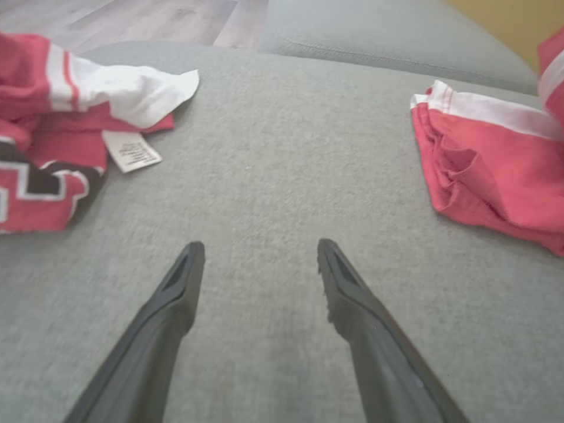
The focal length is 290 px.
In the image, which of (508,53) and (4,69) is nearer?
(4,69)

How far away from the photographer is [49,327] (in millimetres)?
112

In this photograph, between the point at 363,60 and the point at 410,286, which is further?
the point at 363,60

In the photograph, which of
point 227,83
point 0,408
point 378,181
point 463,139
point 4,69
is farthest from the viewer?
point 227,83

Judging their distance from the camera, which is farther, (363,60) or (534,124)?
(363,60)

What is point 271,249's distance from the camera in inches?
5.87

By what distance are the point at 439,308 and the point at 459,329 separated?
0.040ft

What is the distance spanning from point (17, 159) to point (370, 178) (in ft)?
0.616

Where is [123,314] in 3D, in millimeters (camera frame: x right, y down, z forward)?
(-70, 45, 120)

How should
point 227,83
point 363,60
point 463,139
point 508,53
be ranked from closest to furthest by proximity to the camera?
point 463,139, point 227,83, point 363,60, point 508,53

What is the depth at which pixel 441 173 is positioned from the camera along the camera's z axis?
0.193 metres

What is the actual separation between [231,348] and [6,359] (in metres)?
0.093

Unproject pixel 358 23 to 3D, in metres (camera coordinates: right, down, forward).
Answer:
(0.143, -0.352, 0.554)

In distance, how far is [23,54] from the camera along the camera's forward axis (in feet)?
0.475

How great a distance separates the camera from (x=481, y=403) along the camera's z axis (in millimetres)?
119

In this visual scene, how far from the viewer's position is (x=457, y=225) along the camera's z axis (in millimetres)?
176

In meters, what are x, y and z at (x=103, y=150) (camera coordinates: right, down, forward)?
(-0.107, -0.037, 0.164)

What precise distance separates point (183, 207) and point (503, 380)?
0.572 ft

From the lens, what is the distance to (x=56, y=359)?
4.15 inches

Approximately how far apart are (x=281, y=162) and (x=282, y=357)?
0.396 ft

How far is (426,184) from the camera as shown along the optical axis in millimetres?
196

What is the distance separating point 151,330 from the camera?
6.6 cm

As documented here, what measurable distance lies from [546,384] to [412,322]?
0.209 feet
